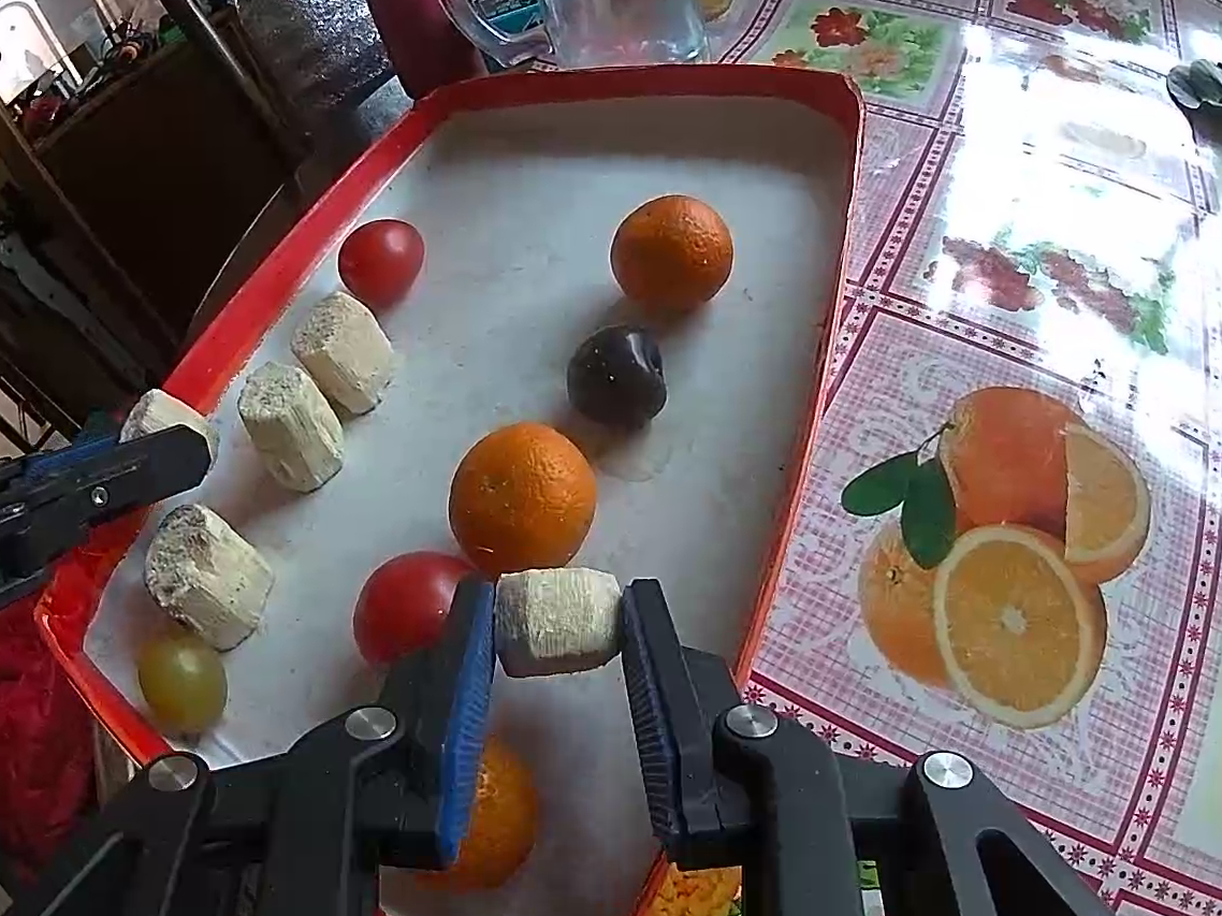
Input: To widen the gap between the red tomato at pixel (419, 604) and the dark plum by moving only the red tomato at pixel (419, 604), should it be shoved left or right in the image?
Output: Left
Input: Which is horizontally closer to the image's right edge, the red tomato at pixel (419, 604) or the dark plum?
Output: The dark plum
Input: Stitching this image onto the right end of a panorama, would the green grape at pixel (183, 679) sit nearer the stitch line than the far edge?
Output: Yes
